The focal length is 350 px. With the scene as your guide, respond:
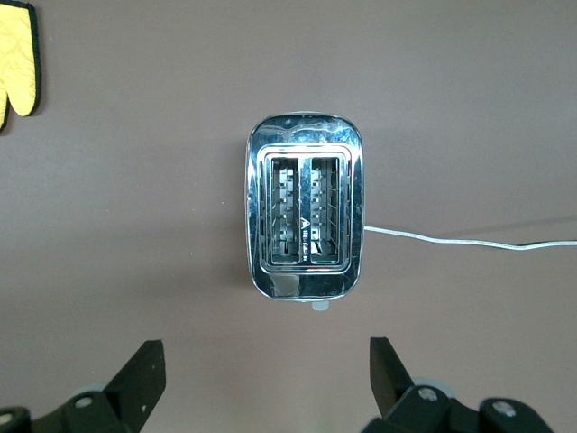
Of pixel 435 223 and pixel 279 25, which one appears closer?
pixel 279 25

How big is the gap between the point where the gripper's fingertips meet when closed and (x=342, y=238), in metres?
0.314

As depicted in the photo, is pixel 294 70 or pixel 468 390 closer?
pixel 294 70

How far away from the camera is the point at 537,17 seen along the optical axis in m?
0.593

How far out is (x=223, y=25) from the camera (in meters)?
0.591

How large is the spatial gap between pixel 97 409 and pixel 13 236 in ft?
2.278

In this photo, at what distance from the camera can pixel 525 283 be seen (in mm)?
654

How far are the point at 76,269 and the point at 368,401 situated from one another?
0.614 meters

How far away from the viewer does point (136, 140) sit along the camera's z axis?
24.19 inches

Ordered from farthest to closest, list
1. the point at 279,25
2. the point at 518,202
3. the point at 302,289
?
the point at 518,202
the point at 279,25
the point at 302,289

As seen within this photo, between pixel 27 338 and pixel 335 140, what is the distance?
2.240 ft

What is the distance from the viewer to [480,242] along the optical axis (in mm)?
642

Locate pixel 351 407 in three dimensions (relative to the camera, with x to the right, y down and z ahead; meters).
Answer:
(0.119, 0.374, 0.685)

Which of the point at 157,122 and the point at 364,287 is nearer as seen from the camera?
the point at 157,122

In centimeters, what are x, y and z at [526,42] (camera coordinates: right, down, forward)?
(40.9, -30.3, 59.9)

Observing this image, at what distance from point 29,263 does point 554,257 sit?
97.7 centimetres

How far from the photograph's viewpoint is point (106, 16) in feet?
1.928

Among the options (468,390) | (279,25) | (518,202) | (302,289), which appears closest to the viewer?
(302,289)

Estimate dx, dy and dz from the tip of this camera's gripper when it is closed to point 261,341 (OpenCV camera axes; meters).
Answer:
(-0.046, 0.176, 0.502)

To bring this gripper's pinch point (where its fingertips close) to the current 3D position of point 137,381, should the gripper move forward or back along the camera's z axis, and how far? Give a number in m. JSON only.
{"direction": "back", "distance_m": 0.039}

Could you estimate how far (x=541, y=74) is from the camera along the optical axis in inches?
23.83

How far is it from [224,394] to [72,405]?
651 millimetres

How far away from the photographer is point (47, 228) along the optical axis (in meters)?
0.631

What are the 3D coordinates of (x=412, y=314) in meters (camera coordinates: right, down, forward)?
(0.231, 0.183, 0.661)

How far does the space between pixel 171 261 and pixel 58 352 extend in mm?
289

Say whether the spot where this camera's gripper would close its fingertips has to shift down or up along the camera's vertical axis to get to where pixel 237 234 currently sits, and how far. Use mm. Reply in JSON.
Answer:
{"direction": "up", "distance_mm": 29}

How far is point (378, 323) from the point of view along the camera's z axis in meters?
0.663
